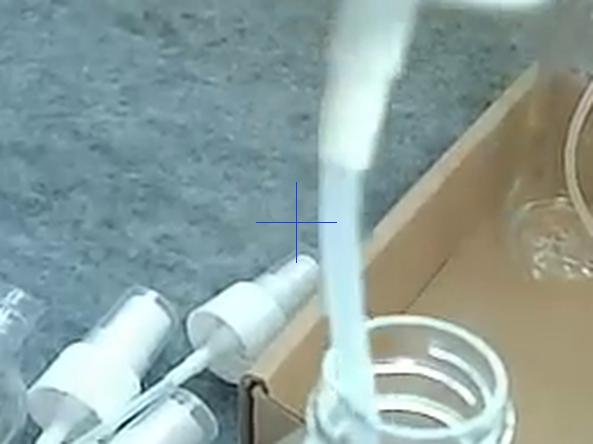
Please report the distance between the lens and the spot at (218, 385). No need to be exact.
Approximately 0.28 m.
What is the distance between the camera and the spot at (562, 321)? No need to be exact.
Approximately 0.29 m.
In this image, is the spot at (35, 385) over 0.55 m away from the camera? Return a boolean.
False
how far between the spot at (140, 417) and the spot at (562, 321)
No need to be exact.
Approximately 0.12 m.
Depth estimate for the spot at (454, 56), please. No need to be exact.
Approximately 0.38 m.
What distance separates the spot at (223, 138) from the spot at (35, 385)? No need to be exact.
Approximately 0.12 m.
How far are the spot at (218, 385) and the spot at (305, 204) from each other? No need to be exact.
Approximately 0.07 m.
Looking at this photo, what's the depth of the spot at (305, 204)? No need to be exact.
Approximately 0.33 m.
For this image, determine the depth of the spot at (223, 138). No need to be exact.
Approximately 0.35 m.
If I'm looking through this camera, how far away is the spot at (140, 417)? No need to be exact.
Approximately 0.26 m.
